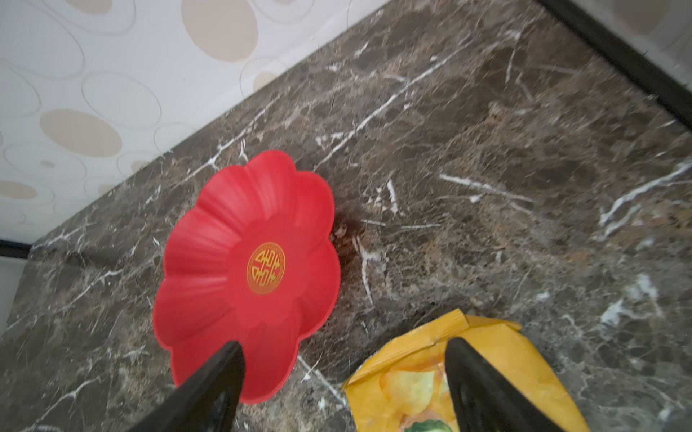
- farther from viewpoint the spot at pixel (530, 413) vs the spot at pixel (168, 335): The spot at pixel (168, 335)
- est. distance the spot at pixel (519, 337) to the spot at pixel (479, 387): 14.2 cm
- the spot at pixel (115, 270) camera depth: 43.9 cm
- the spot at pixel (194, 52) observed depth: 39.8 cm
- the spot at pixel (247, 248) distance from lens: 33.1 cm
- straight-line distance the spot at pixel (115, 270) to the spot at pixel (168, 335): 27.3 cm
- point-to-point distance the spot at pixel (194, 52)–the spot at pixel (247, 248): 32.0 cm
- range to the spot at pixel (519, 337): 17.8 cm
